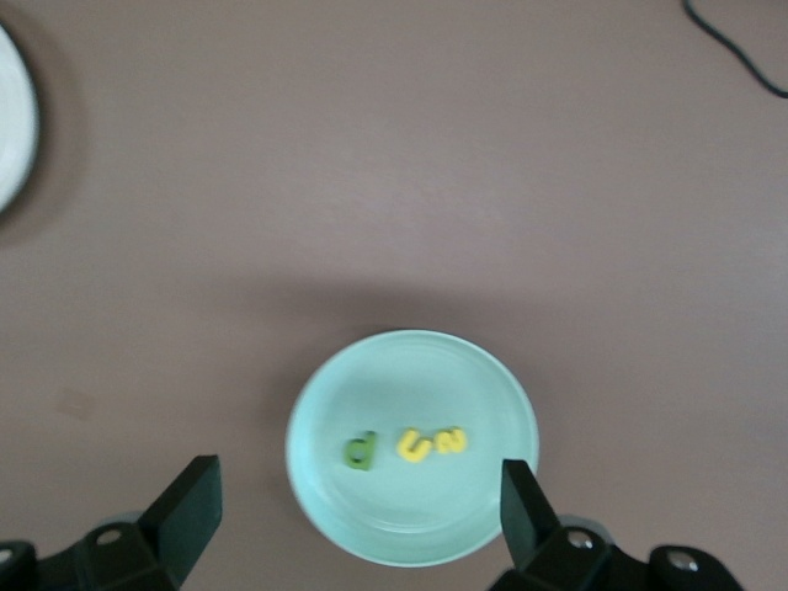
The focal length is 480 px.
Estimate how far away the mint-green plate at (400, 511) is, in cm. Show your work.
Real size ~ 19.9 cm
Edge pixels: (350, 551), (468, 342)
Size in the image = sqrt((468 - 350)**2 + (551 - 342)**2) = 240 px
Depth = focal length * real size / size in the image = 480 * 19.9 / 240 = 39.8 cm
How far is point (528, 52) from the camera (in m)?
0.373
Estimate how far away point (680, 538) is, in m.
0.417
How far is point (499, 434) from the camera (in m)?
0.398
